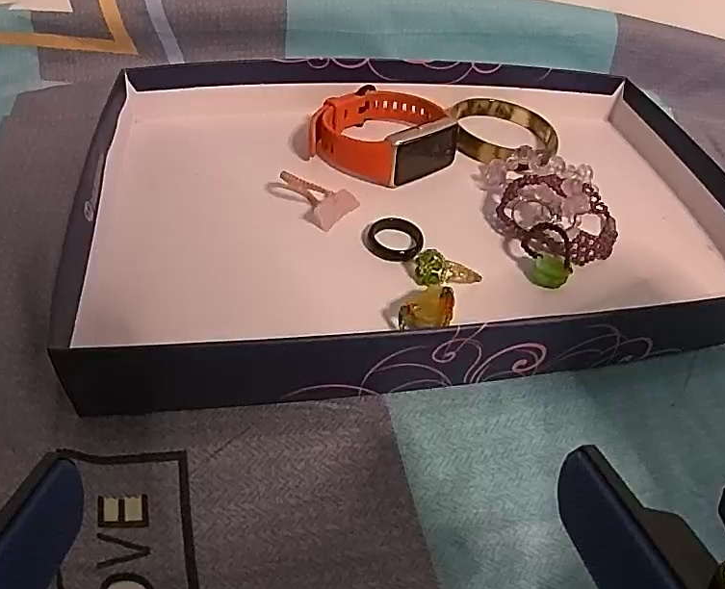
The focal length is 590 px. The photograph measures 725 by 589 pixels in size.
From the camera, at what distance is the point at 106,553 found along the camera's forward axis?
0.448 ft

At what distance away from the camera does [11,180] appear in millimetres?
241

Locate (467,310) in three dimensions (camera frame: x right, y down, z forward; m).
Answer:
(0.039, 0.006, 0.215)

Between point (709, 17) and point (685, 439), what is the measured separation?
422 mm

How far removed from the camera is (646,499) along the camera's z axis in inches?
6.57

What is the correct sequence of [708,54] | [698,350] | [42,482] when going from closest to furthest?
1. [42,482]
2. [698,350]
3. [708,54]

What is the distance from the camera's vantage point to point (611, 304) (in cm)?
22.6

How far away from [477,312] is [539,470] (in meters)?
0.07

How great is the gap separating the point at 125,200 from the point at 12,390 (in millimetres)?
101

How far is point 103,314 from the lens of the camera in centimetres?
19.2

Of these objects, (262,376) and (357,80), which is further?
(357,80)

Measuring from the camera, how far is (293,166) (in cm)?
26.7

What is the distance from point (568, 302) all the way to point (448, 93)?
149mm

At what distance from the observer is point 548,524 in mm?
160

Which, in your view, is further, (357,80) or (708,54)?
(708,54)

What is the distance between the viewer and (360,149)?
0.26m

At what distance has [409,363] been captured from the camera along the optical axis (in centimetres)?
17.5

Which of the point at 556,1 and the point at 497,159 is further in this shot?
the point at 556,1

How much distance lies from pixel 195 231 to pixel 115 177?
52mm

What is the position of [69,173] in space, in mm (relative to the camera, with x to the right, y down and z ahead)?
(-136, -57, 248)

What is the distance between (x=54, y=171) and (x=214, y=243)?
3.84 inches

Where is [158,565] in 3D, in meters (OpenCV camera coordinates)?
(-0.053, 0.072, 0.138)

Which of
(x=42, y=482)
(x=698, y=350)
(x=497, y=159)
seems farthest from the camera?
(x=497, y=159)
